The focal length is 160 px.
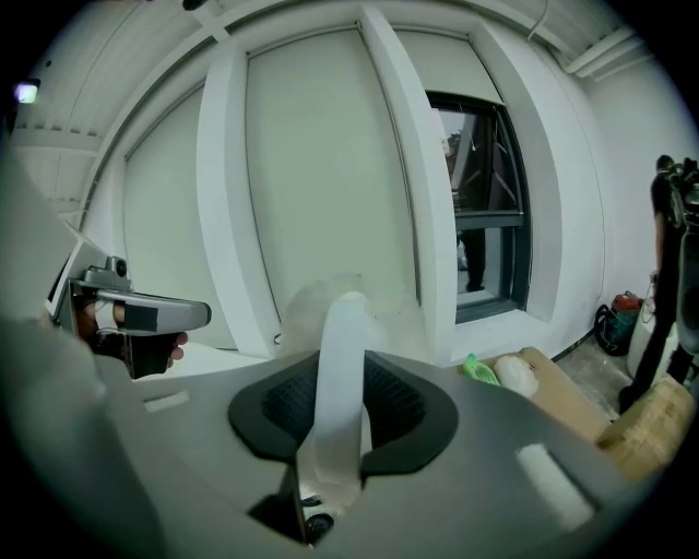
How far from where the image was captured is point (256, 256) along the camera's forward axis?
80.6 centimetres

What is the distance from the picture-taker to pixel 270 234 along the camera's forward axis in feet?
2.650

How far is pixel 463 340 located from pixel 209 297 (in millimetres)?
1622

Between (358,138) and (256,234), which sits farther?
(256,234)

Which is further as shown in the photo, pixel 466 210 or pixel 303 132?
pixel 466 210

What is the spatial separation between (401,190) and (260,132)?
0.840m

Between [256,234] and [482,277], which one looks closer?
[256,234]

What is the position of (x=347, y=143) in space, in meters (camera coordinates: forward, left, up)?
(0.675, 0.010, 0.634)

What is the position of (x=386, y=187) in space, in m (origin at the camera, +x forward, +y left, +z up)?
(0.707, -0.169, 0.407)

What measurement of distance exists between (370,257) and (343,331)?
2.327 feet

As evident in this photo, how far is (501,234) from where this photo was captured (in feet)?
3.184

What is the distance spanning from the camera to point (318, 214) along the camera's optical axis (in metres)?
0.764

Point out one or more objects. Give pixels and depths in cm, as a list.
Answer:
- white handle (340, 371): 7.7 cm

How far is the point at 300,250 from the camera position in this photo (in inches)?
31.97

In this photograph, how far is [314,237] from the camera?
0.791 metres

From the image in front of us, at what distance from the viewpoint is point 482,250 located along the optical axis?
3.341 feet

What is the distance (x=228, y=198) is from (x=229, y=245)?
0.222 metres

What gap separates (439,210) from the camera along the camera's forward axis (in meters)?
0.535
